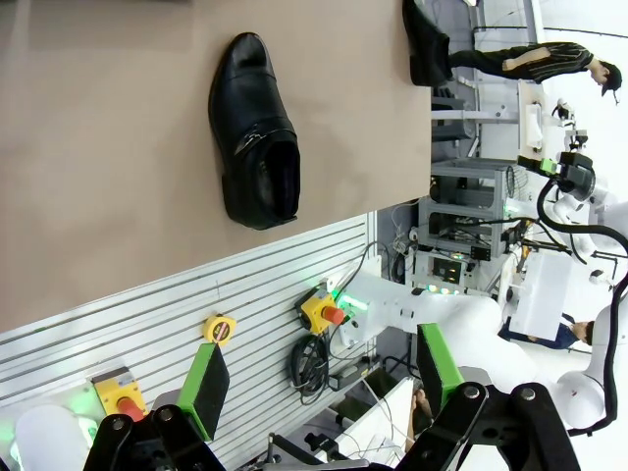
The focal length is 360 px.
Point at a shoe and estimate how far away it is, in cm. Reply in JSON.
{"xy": [251, 127], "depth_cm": 42.1}
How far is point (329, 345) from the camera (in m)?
0.91
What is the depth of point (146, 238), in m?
0.41
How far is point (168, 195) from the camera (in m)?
0.42
